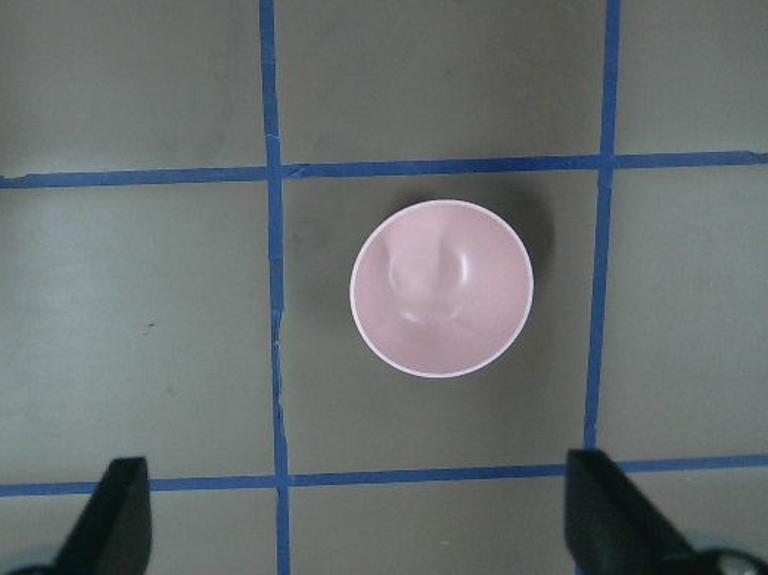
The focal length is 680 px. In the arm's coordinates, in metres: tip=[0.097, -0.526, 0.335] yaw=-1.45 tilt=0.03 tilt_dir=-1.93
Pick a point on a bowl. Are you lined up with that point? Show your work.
Bowl: pixel (441, 288)
Going straight down, the gripper lands at: (311, 249)
Offset right in the image ≈ 0.093 m
Offset up in the image ≈ -0.030 m
Image right, in the arm's axes = (cos(yaw), sin(yaw)) = (cos(-1.45), sin(-1.45)) = (0.121, -0.993)
Image up, in the arm's axes = (-sin(yaw), cos(yaw)) = (0.993, 0.121)
Move = offset right × image right + offset up × image up = 0.093 × (0.121, -0.993) + (-0.030) × (0.993, 0.121) = (-0.019, -0.096) m
Target = tip + move = (0.097, -0.526) + (-0.019, -0.096) = (0.078, -0.622) m
Length of the move = √((-0.019)² + (-0.096)²) = 0.098 m
Lined up (within 0.02 m)? 0.098 ≥ 0.02, so no
